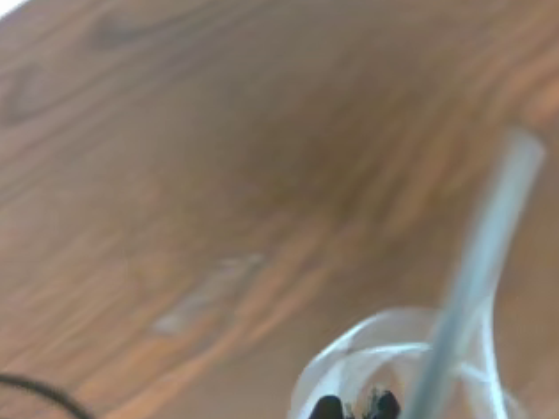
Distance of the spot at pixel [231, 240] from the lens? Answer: Looks like 38.5 centimetres.
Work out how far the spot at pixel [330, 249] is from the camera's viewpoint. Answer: It's about 36.6 centimetres away.
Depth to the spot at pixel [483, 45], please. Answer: I'd say 39.4 centimetres.
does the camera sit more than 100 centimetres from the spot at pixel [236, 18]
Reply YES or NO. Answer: NO
